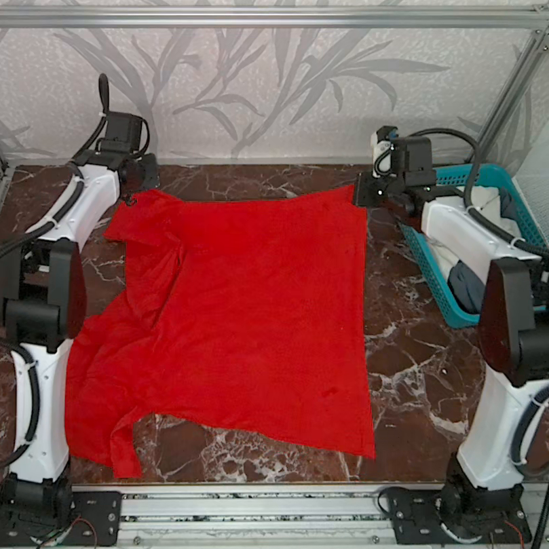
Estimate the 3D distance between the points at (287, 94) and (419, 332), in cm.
57.9
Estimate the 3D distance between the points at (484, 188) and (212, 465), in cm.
77.3
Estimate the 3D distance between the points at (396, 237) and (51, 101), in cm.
83.7
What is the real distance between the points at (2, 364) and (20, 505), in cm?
31.2
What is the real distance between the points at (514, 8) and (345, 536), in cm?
98.0
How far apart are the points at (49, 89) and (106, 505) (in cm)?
83.1
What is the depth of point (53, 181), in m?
1.218
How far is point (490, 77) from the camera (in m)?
1.111
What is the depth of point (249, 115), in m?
1.187
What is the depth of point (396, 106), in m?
1.175
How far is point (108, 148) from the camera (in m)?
0.828
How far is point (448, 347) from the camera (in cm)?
93.8
